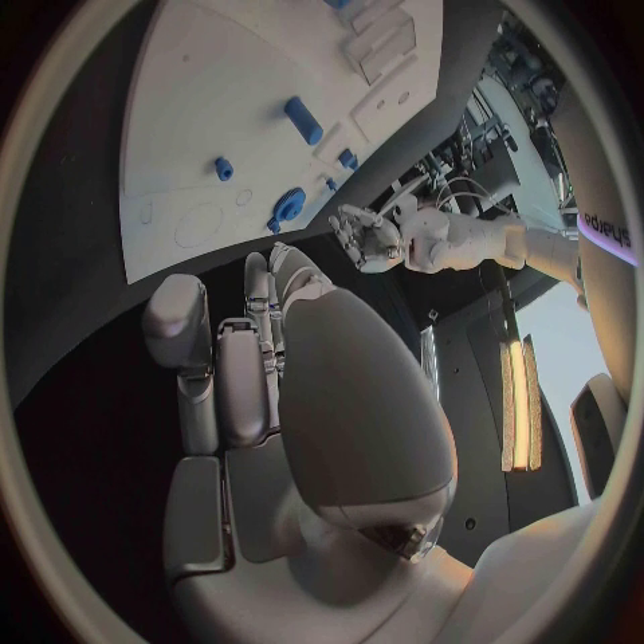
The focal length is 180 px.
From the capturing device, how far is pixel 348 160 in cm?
23.7

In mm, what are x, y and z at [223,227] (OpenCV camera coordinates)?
(-128, -103, 216)

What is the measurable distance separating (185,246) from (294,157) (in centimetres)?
16.5

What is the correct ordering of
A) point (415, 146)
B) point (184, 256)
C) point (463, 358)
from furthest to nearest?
point (463, 358)
point (415, 146)
point (184, 256)

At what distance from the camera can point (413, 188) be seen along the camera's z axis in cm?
137.2

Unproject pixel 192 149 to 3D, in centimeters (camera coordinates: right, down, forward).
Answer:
(-9.5, -10.5, 9.4)

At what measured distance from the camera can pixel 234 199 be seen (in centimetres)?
18.6

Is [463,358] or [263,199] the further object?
[463,358]

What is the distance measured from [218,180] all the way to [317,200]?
258 mm

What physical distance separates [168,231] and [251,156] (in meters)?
0.11

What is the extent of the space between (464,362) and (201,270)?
2.87 meters

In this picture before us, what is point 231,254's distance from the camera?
1.032 ft

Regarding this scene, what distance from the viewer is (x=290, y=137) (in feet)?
0.52

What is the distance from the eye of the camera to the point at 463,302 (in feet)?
8.27

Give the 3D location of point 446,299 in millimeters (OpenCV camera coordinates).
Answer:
(2218, -290, 2625)

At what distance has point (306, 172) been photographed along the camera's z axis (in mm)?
240

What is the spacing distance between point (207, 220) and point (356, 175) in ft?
1.12

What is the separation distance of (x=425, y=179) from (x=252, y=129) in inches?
70.71

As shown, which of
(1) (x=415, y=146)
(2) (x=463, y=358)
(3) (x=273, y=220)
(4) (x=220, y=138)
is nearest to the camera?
(4) (x=220, y=138)

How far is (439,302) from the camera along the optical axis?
2.68 meters

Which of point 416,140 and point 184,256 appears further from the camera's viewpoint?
point 416,140

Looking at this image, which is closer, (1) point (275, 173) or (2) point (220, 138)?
(2) point (220, 138)

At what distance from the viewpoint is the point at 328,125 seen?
0.566 feet
